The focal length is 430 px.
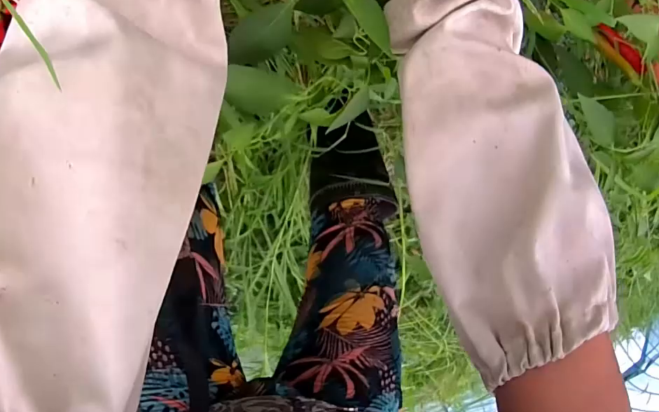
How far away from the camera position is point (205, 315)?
0.479 meters

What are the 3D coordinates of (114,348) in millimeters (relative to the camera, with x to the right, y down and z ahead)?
(-83, 60, 151)

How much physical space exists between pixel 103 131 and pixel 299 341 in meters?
0.469

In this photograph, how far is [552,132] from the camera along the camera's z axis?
0.750 ft

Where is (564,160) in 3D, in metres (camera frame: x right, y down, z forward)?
(0.140, -0.022, 0.225)

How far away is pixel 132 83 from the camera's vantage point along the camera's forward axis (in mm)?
172

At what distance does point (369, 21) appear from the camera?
0.834ft

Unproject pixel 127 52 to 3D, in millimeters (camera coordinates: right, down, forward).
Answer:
(-90, -69, 170)

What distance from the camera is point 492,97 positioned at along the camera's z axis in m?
0.253

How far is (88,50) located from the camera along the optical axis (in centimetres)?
17.0

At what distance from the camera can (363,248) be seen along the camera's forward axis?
1.999 feet

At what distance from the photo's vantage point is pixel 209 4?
0.234 m

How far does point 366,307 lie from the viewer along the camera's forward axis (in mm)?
572
